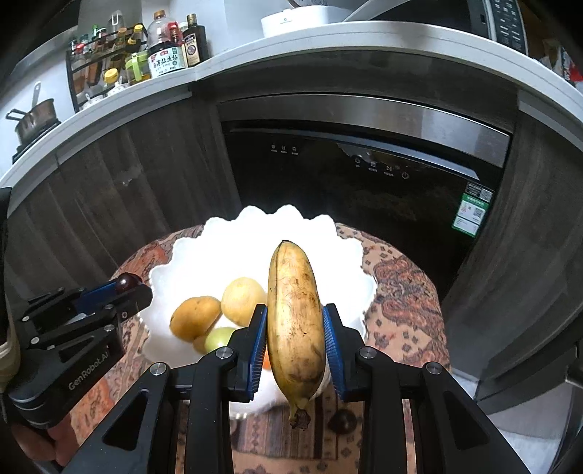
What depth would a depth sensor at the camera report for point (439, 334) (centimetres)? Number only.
22.6
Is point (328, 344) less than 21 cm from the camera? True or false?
True.
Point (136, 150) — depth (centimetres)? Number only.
37.4
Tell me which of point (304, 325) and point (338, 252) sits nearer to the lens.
point (304, 325)
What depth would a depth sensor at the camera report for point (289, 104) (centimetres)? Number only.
34.1
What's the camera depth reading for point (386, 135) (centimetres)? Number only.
28.4
